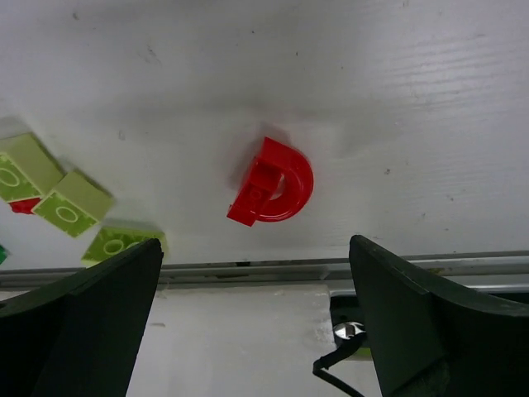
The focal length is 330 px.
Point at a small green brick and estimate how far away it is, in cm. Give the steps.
Pixel: (76, 204)
Opposite edges: (53, 189), (97, 223)
Span in the image = sqrt((97 - 53)^2 + (223 - 189)^2) = 56 px
Physical span ≈ 3.1 cm
Distance from the camera = focal length * physical span / span in the image = 330 * 3.1 / 56 = 18.3 cm
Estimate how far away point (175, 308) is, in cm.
30.5
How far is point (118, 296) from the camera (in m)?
0.11
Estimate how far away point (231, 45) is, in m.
0.15
